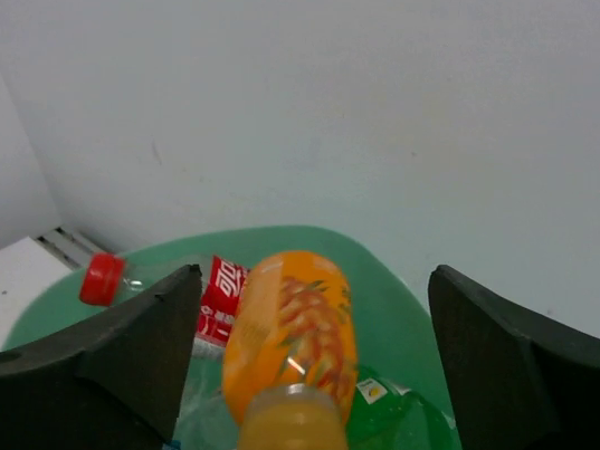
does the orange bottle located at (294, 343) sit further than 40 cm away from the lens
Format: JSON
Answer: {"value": false}
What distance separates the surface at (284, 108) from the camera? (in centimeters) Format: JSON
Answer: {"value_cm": 34.6}
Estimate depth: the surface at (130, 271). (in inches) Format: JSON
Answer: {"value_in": 10.5}
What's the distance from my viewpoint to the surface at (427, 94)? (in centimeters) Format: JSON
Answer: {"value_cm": 26.3}
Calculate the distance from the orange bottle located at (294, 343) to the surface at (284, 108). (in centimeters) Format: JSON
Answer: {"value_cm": 21.5}
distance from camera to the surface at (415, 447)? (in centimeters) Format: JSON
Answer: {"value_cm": 18.0}
